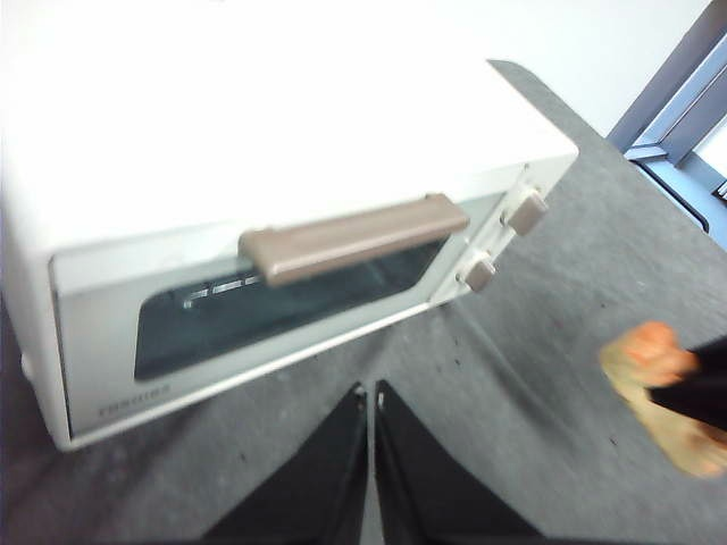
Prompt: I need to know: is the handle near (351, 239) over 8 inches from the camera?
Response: Yes

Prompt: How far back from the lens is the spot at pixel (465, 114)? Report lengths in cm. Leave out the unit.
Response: 36.7

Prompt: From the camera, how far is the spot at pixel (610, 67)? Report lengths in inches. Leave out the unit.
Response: 50.6

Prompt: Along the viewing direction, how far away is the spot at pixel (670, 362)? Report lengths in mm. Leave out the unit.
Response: 328

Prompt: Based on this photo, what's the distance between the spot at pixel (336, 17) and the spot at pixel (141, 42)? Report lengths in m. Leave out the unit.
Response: 0.166

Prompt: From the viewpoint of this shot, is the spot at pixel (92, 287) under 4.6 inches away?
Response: No

